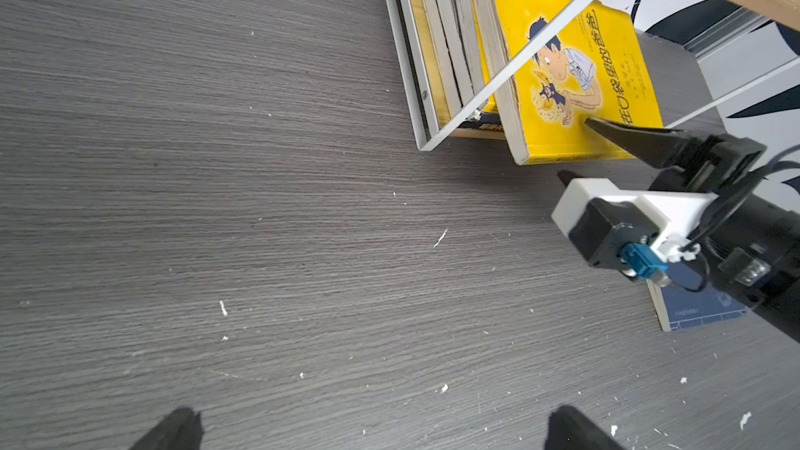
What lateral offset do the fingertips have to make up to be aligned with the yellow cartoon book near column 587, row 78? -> I'd say 20.1 centimetres to the right.
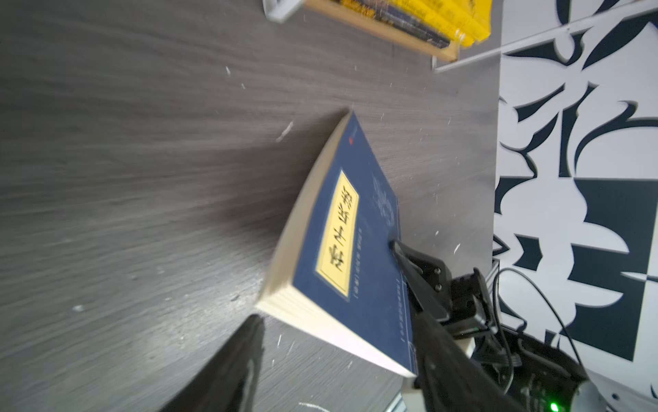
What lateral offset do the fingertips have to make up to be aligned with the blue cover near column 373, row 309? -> I'd say 2.6 centimetres to the right.
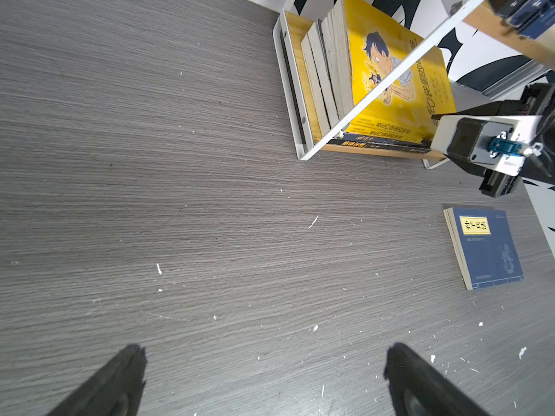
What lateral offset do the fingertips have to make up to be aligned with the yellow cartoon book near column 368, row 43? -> I'd say 13.0 centimetres to the right.
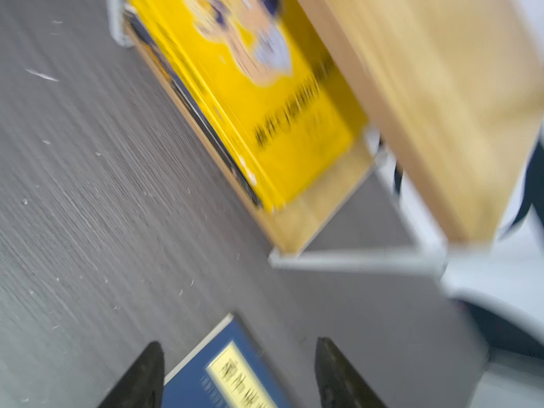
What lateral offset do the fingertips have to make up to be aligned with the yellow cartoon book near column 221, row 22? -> I'd say 1.5 centimetres to the left.
